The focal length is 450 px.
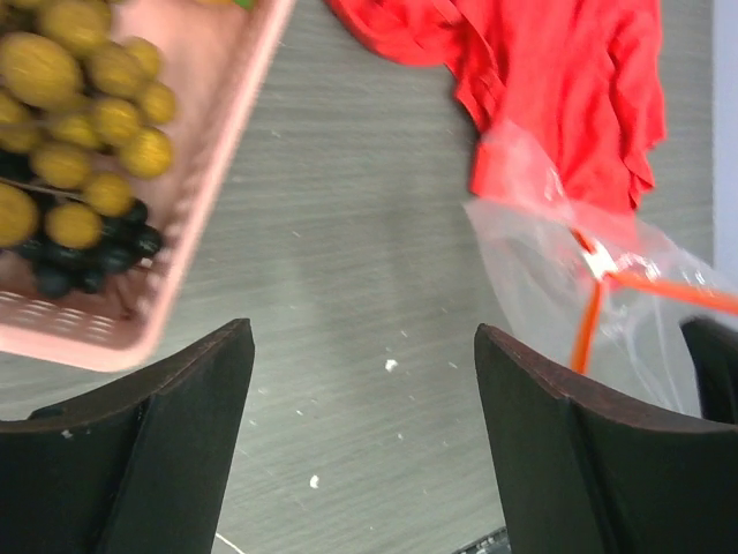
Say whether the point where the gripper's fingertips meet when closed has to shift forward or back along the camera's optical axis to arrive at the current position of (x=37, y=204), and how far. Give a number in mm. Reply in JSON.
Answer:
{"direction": "forward", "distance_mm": 56}

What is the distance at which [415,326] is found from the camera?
14.94 inches

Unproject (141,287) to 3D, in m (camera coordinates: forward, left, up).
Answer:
(0.267, 0.136, -0.005)

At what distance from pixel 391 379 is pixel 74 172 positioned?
10.27 inches

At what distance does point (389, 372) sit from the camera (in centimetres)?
37.0

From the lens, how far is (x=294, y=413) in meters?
0.333

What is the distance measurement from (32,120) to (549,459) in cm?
24.1

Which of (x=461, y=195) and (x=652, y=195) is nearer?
(x=461, y=195)

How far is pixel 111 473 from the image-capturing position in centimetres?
6.8

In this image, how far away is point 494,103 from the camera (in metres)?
0.368

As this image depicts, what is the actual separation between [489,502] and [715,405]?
231mm

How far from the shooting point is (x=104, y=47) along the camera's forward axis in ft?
0.660

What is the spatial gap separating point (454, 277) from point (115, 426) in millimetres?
347

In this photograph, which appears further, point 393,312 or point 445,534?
point 445,534

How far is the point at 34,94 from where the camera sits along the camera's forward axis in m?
0.183

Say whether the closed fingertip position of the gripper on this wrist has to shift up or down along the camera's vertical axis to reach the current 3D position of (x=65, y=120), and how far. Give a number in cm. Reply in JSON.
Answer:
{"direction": "up", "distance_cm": 8.9}

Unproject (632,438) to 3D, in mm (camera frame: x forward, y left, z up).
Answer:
(61, -36, -22)

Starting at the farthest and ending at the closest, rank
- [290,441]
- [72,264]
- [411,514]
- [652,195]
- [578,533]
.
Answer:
[652,195], [411,514], [290,441], [72,264], [578,533]

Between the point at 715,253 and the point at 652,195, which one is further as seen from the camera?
the point at 715,253

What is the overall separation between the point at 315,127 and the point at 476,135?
152 mm

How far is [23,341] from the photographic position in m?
0.184

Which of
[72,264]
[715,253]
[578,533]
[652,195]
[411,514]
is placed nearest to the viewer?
[578,533]

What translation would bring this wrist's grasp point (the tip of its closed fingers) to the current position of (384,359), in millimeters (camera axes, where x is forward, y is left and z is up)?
(218, -14, -48)

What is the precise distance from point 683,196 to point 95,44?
628 millimetres

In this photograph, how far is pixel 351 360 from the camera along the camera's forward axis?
0.353 meters

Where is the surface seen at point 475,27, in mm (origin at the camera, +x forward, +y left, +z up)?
(350, -83, 196)

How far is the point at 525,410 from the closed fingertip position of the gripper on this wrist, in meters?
0.062
